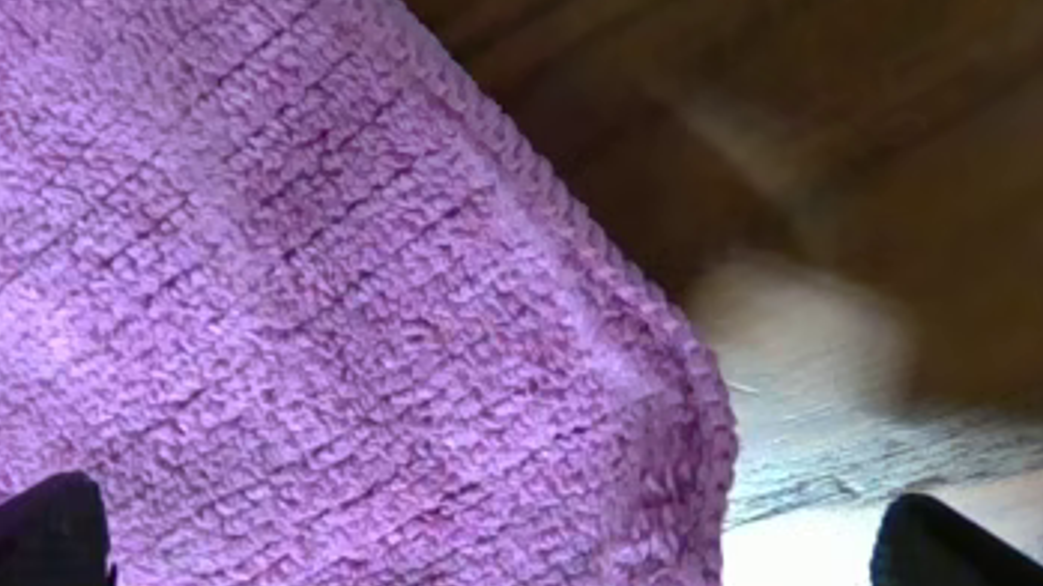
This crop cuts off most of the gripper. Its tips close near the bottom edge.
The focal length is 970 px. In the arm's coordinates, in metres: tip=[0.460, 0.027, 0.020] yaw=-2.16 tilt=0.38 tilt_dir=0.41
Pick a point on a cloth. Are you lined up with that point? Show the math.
Cloth: pixel (40, 192)
Spot straight below the gripper: (549, 458)
Offset right in the image ≈ -0.072 m
Offset up in the image ≈ 0.027 m
Image right, in the arm's axes = (cos(yaw), sin(yaw)) = (cos(-2.16), sin(-2.16)) = (-0.556, -0.831)
Image up, in the arm's axes = (-sin(yaw), cos(yaw)) = (0.831, -0.556)
Move = offset right × image right + offset up × image up = -0.072 × (-0.556, -0.831) + 0.027 × (0.831, -0.556) = (0.062, 0.045) m
Target = tip + move = (0.460, 0.027) + (0.062, 0.045) = (0.522, 0.072) m
Distance to move = √(0.062² + 0.045²) = 0.077 m
Lined up (within 0.02 m)? 0.077 ≥ 0.02, so no
